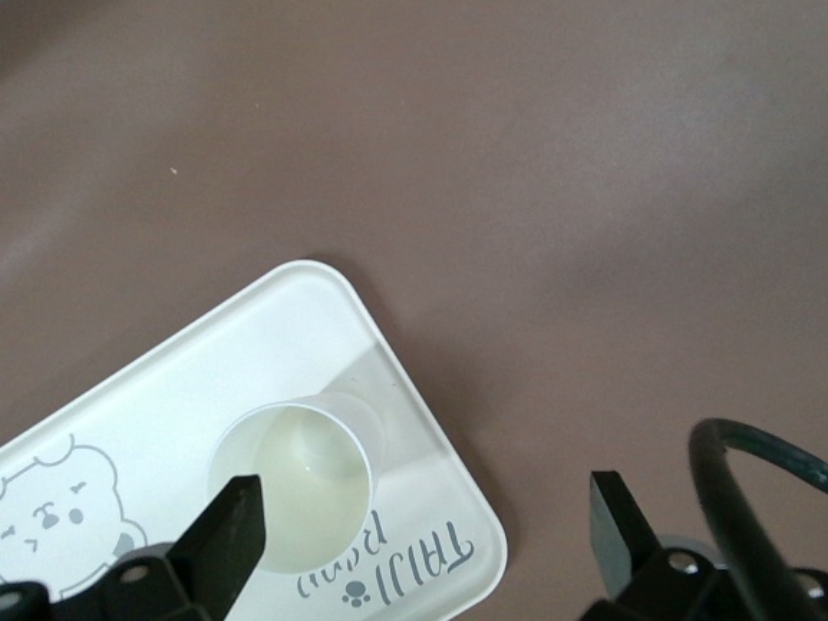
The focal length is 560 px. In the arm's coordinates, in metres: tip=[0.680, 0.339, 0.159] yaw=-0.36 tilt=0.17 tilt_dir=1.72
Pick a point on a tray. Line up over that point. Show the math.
Tray: pixel (104, 481)
Going straight down, the gripper lands at: (465, 389)
Offset right in the picture ≈ -0.220 m
Offset up in the picture ≈ -0.055 m
Picture right, in the arm's axes = (cos(yaw), sin(yaw)) = (cos(-0.36), sin(-0.36)) = (0.936, -0.352)
Picture up, in the arm's axes = (-sin(yaw), cos(yaw)) = (0.352, 0.936)
Move = offset right × picture right + offset up × picture up = -0.220 × (0.936, -0.352) + (-0.055) × (0.352, 0.936) = (-0.225, 0.026) m
New position = tip + move = (0.680, 0.339) + (-0.225, 0.026) = (0.455, 0.365) m
Distance to move = √((-0.225)² + 0.026²) = 0.226 m
Lined up already (within 0.02 m)? 0.226 ≥ 0.02, so no
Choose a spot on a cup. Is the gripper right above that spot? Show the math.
Cup: pixel (313, 448)
Going straight down, the gripper lands at: (465, 389)
Offset right in the picture ≈ -0.090 m
Offset up in the picture ≈ -0.034 m
Picture right, in the arm's axes = (cos(yaw), sin(yaw)) = (cos(-0.36), sin(-0.36)) = (0.936, -0.352)
Picture up, in the arm's axes = (-sin(yaw), cos(yaw)) = (0.352, 0.936)
Move = offset right × picture right + offset up × picture up = -0.090 × (0.936, -0.352) + (-0.034) × (0.352, 0.936) = (-0.096, 0.000) m
New position = tip + move = (0.680, 0.339) + (-0.096, 0.000) = (0.584, 0.339) m
Distance to move = √((-0.096)² + 0.000²) = 0.096 m
Lined up (within 0.02 m)? 0.096 ≥ 0.02, so no
